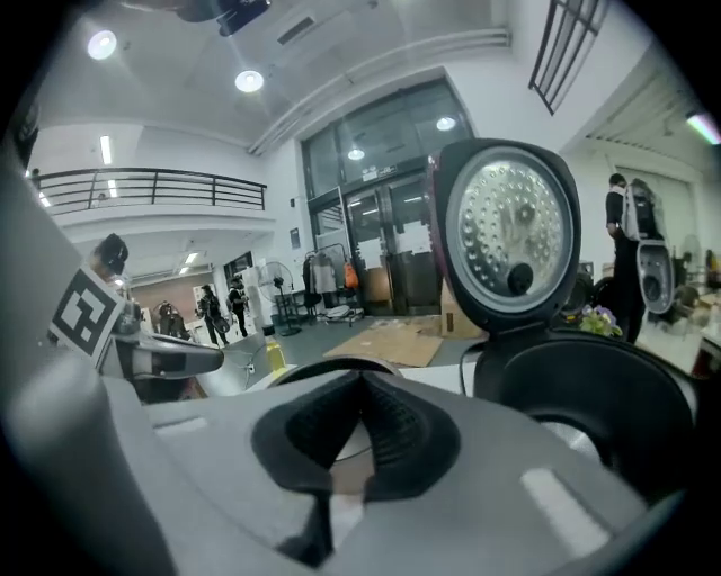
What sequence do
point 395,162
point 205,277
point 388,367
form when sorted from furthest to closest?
1. point 205,277
2. point 395,162
3. point 388,367

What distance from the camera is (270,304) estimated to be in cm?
374.6

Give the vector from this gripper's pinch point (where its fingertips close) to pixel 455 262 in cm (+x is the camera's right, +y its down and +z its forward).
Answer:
(12.2, -8.6, 8.8)

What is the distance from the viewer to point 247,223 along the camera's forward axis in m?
3.191

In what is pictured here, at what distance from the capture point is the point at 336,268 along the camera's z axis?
11.191 feet

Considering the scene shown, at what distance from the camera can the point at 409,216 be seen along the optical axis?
8.809 feet

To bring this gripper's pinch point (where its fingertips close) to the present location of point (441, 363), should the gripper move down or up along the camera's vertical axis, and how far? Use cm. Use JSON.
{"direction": "down", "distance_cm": 67.9}

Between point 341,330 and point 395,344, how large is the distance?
1146mm

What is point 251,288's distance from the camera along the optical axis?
3.972m

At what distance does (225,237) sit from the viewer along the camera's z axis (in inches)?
132.57

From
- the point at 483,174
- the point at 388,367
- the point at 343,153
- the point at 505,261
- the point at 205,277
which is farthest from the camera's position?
the point at 205,277

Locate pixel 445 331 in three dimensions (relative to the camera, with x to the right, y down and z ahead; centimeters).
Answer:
(102.8, 52.3, 195.9)

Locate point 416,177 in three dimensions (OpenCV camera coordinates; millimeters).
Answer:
(894, -1880, 2473)

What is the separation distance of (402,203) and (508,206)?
2898 mm

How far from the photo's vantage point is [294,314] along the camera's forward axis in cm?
366.2

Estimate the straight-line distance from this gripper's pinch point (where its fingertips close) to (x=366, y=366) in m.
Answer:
0.234

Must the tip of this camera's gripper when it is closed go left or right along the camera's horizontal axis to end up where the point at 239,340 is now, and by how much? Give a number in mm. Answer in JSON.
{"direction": "left", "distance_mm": 2711}

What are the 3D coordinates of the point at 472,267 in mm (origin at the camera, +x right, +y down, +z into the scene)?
(143, -29, 198)

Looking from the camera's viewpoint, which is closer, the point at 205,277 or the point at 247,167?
the point at 247,167

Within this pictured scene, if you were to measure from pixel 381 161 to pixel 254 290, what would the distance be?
13.630 ft

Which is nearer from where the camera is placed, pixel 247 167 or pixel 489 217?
pixel 489 217

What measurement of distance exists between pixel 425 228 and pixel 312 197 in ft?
8.661

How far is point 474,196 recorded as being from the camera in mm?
176

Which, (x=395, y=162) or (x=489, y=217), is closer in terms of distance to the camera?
(x=489, y=217)

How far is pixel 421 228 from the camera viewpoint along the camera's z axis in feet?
8.648

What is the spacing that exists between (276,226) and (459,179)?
442.9cm

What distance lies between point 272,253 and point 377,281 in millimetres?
2820
